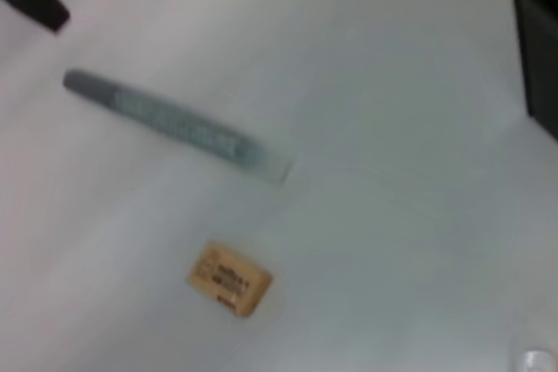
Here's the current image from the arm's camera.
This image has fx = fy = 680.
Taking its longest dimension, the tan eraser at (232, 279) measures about 0.033 m.
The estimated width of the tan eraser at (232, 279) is 0.022 m.
